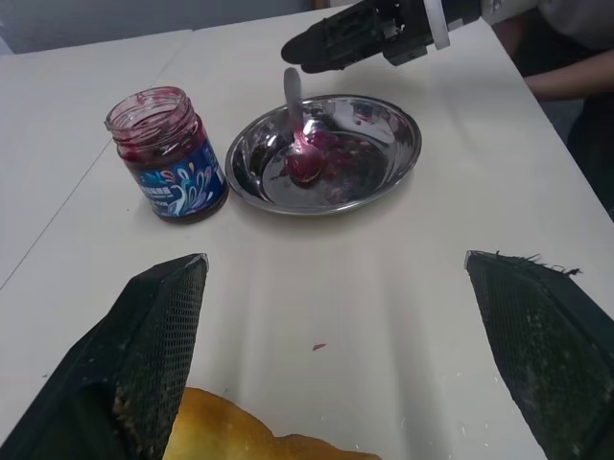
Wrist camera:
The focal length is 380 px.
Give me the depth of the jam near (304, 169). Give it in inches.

About 11.0in.

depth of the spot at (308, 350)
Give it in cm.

Close to 19.3cm.

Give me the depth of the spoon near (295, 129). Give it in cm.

Its depth is about 29.9cm.

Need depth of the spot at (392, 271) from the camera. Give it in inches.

It's 8.5in away.

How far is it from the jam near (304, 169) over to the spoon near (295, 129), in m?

Straight line: 0.040m.

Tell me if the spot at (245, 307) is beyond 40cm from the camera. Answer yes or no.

no

